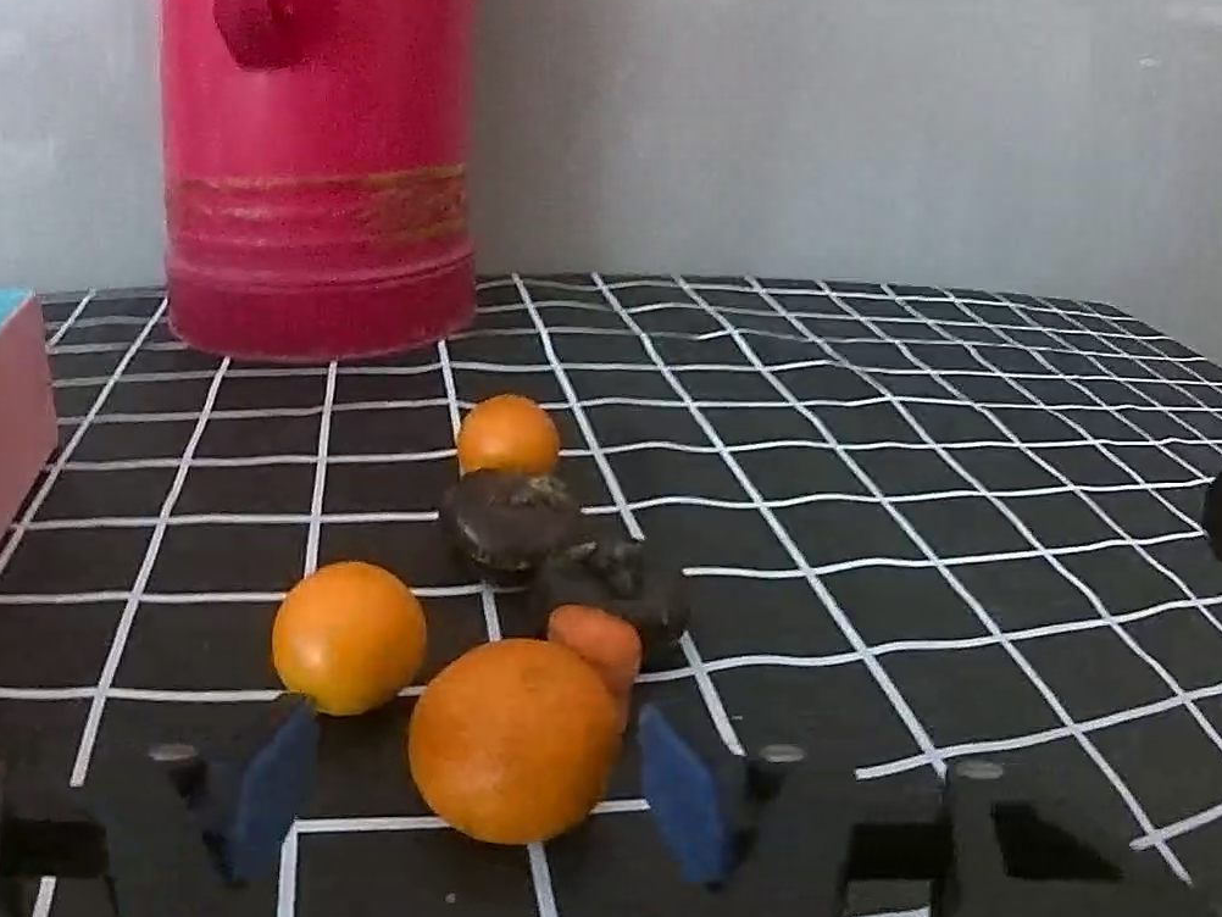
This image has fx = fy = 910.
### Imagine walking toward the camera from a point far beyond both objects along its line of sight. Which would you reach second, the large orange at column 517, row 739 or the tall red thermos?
the large orange

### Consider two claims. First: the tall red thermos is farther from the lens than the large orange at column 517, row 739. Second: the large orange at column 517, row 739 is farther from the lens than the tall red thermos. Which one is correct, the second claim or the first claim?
the first claim

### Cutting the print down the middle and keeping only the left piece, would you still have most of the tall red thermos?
yes

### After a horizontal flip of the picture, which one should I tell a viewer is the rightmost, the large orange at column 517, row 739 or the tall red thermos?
the tall red thermos

